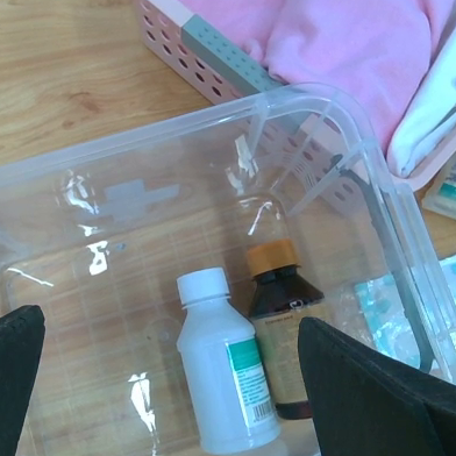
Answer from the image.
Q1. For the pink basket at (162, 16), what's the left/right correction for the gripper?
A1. 8 millimetres to the left

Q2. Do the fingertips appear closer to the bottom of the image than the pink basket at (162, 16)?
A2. yes

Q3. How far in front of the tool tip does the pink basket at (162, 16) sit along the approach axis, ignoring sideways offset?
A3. 180 millimetres

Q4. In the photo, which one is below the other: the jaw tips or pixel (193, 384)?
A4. pixel (193, 384)

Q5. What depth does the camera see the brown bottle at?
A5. 252 millimetres

